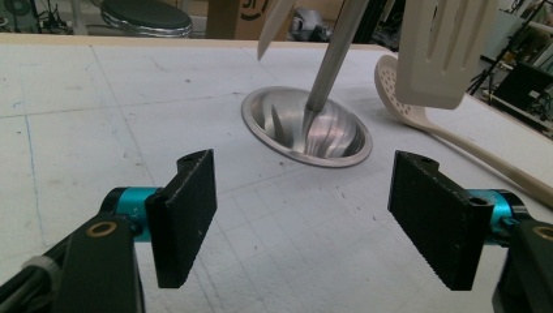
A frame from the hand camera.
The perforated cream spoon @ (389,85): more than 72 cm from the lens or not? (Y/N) N
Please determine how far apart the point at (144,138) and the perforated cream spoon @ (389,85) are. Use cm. Somewhere around 30.5 cm.
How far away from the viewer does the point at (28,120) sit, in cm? I'd say 21.5 cm.
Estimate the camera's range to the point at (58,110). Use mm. The point at (58,110) sits about 232 mm away.
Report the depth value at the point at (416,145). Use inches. Somewhere near 13.6 in.
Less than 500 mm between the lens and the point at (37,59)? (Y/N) Y
